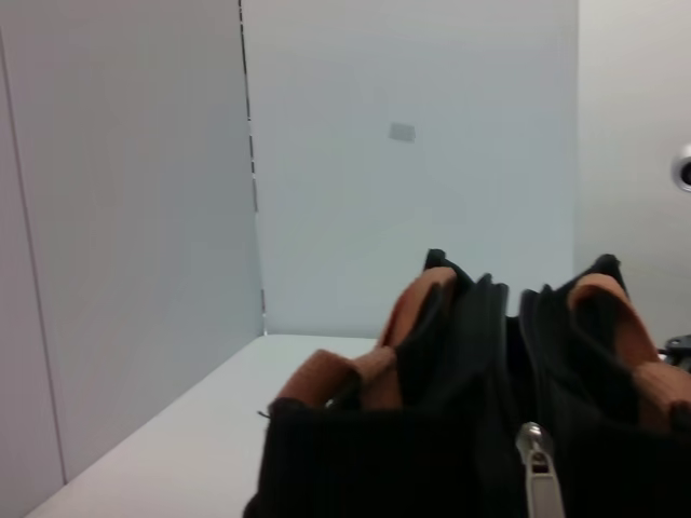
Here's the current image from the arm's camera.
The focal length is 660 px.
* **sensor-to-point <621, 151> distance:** 1522 millimeters
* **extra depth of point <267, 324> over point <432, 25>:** 138 millimeters
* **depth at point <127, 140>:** 598 millimeters
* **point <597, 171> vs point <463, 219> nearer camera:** point <463, 219>
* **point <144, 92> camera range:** 622 millimeters
